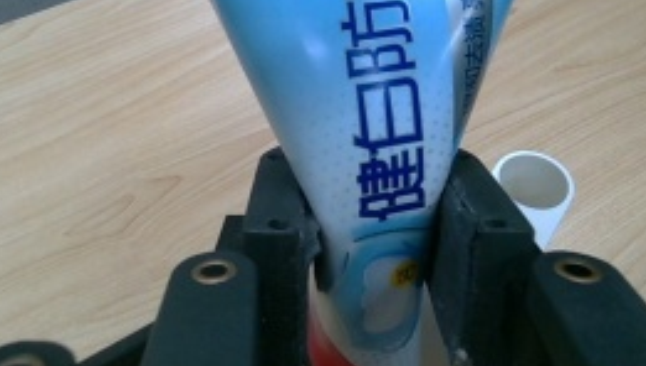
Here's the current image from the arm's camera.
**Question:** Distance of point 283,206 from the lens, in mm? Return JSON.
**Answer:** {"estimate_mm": 84}

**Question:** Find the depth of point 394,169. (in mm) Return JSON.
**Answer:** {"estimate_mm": 81}

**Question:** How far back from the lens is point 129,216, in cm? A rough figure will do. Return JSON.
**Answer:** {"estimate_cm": 26}

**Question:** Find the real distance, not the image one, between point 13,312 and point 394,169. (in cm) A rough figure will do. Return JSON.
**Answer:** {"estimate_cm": 22}

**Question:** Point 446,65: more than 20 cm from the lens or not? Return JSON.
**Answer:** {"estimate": false}

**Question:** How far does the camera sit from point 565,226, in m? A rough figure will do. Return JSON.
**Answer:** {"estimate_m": 0.26}

